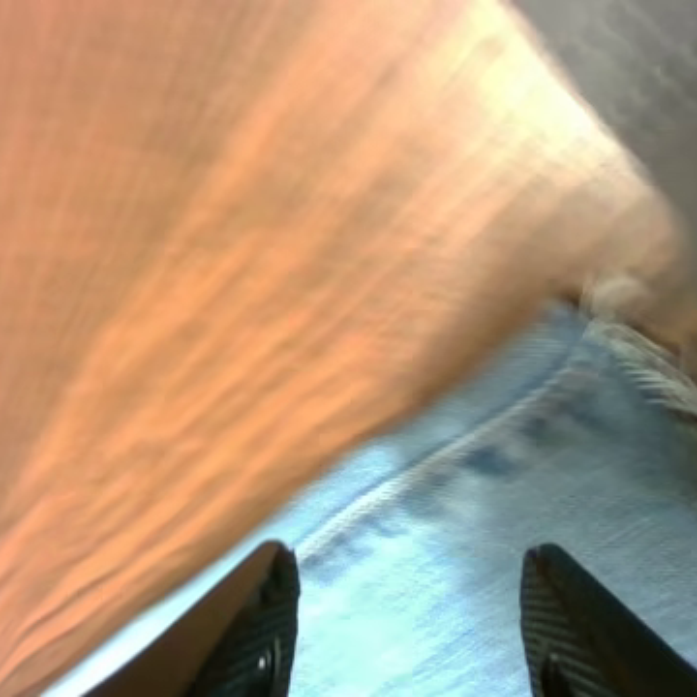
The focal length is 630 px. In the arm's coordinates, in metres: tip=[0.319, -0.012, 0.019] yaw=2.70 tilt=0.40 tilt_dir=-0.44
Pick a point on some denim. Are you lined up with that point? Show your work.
Denim: pixel (568, 506)
Where the gripper would land: (475, 457)
Gap right in the image ≈ 0.019 m
Gap up in the image ≈ -0.005 m
Image right, in the arm's axes = (cos(yaw), sin(yaw)) = (cos(2.70), sin(2.70)) = (-0.904, 0.427)
Image up, in the arm's axes = (-sin(yaw), cos(yaw)) = (-0.427, -0.904)
Move = gap right · image right + gap up · image up = 0.019 · (-0.904, 0.427) + (-0.005) · (-0.427, -0.904) = (-0.015, 0.013) m
Target = tip + move = (0.319, -0.012) + (-0.015, 0.013) = (0.304, 0.001) m
Length of the move = √((-0.015)² + 0.013²) = 0.01985 m
Lined up (within 0.02 m)? 0.01985 < 0.02, so yes
